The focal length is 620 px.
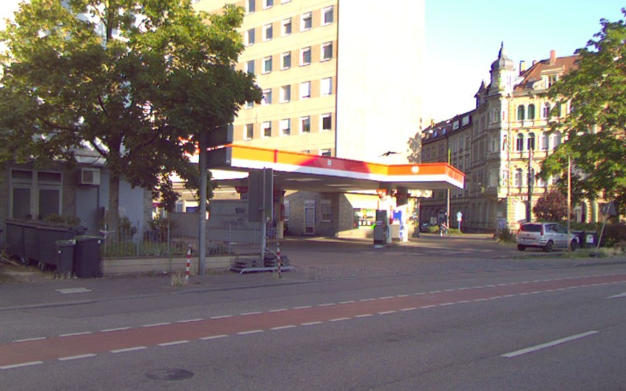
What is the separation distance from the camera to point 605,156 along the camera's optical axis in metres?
52.3

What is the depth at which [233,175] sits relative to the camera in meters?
34.6

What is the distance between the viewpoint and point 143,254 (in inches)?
644

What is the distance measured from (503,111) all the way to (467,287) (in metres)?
71.3

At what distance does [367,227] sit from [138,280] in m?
38.4

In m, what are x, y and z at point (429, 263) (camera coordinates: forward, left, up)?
(24.18, -4.21, -2.46)

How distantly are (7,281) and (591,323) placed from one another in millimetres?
11723

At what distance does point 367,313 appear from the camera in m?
10.7

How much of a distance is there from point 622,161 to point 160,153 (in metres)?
34.6

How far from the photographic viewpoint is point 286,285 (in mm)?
15674

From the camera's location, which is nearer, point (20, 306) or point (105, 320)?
point (105, 320)

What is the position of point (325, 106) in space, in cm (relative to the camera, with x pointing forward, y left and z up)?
(5075, -79, 683)

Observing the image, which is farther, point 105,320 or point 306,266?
point 306,266

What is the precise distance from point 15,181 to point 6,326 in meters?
13.0

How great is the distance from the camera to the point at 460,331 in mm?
9379

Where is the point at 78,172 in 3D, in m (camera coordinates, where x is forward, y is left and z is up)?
(21.85, 8.65, 0.85)

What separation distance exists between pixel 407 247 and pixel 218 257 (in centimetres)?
1804

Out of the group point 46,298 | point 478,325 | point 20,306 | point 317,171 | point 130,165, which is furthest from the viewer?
point 317,171

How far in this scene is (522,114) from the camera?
274 feet

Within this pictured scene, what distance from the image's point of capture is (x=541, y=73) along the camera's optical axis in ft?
279

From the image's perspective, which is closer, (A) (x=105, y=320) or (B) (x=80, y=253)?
(A) (x=105, y=320)

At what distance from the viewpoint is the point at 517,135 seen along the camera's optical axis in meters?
83.5

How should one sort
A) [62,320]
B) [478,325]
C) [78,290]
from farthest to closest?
[78,290] > [478,325] > [62,320]
